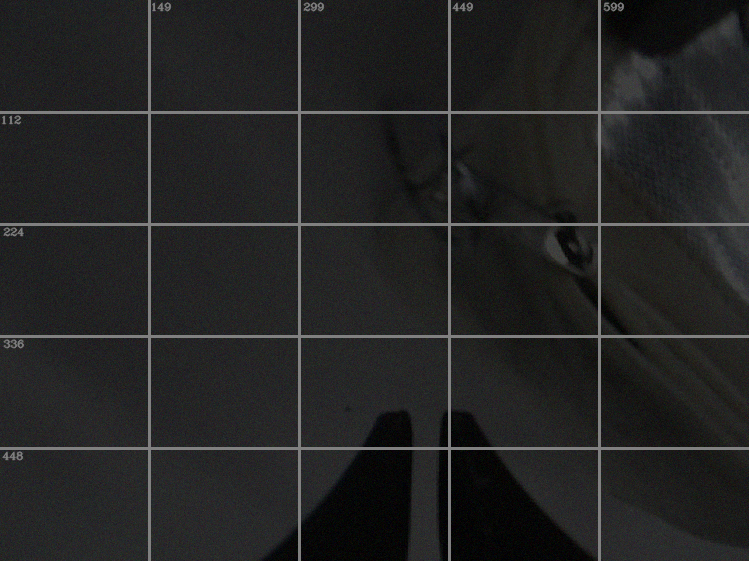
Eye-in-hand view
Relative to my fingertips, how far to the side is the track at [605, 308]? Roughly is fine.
right by 3 cm
